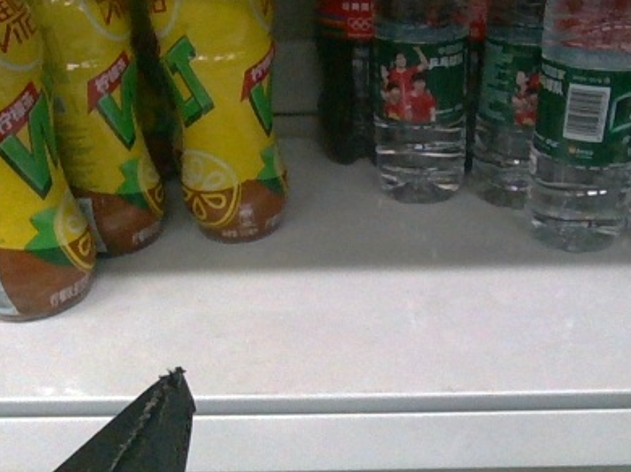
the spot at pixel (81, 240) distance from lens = 37 centimetres
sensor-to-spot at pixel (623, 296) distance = 35 centimetres
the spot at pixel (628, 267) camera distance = 37 centimetres
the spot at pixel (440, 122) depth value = 43 centimetres
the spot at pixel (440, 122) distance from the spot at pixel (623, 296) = 17 centimetres
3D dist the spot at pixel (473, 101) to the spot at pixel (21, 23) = 28 centimetres
